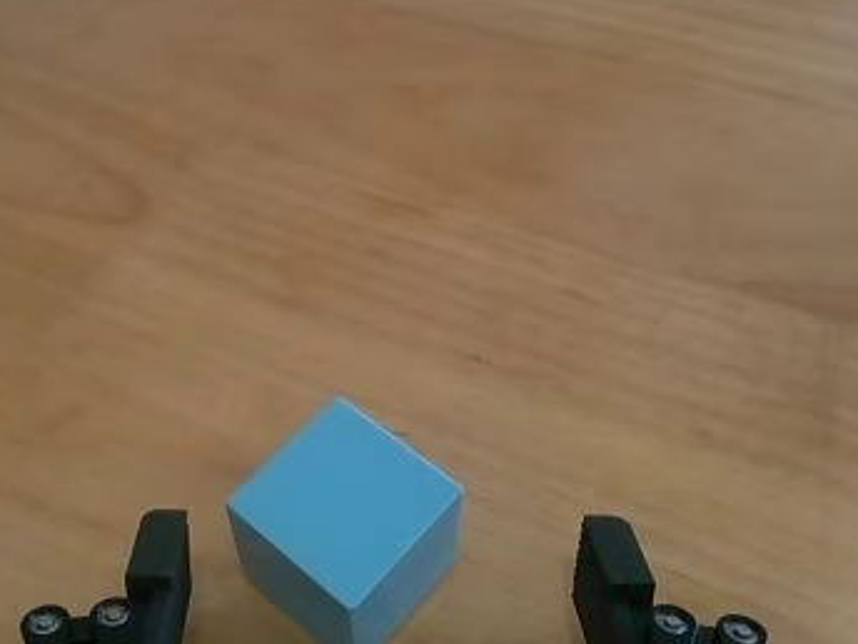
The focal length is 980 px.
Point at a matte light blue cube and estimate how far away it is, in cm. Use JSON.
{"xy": [347, 520], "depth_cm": 16.6}
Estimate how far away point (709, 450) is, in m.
0.206
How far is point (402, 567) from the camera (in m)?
0.166
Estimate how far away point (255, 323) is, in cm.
23.4
